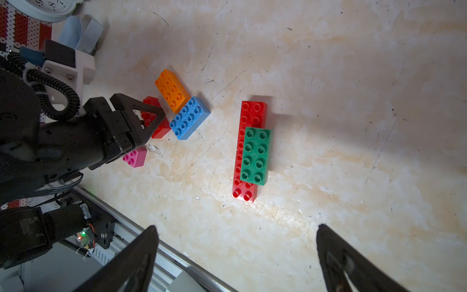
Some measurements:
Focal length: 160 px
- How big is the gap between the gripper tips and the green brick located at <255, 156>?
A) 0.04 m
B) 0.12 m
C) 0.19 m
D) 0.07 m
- B
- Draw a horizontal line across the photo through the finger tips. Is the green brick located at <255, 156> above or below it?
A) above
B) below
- A
